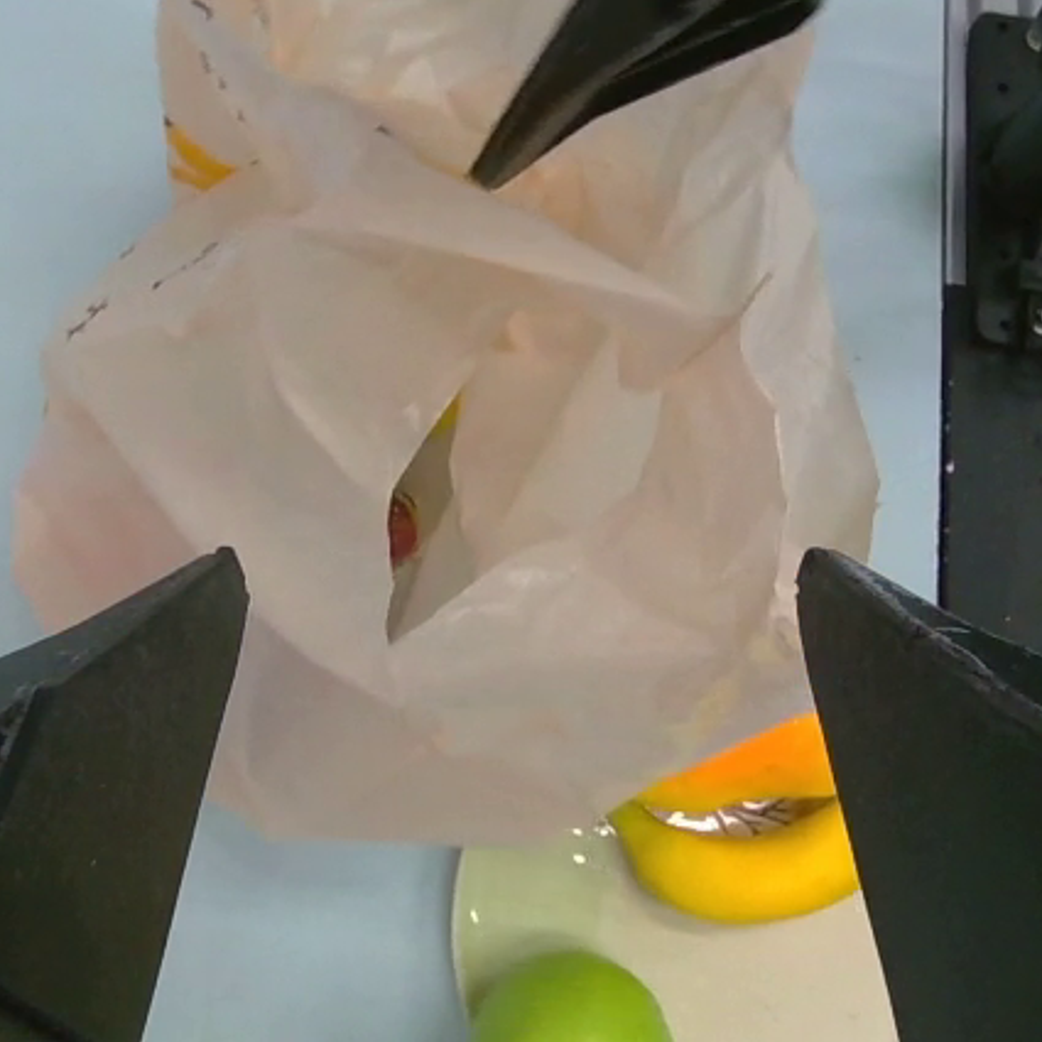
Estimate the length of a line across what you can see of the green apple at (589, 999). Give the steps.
Real size ≈ 6.6 cm
Opposite edges: (479, 999), (655, 999)
Apparent size = 655 − 479 = 176 px
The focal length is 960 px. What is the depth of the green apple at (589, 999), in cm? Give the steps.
Depth = focal length × real size ÷ apparent size = 960 × 6.6 ÷ 176 = 36.0 cm
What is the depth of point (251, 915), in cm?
39.9
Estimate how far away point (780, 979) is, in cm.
39.7
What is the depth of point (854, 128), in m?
0.518
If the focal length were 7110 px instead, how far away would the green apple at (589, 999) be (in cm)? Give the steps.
Depth = focal length × real size ÷ apparent size = 7110 × 6.6 ÷ 176 = 266.6 cm
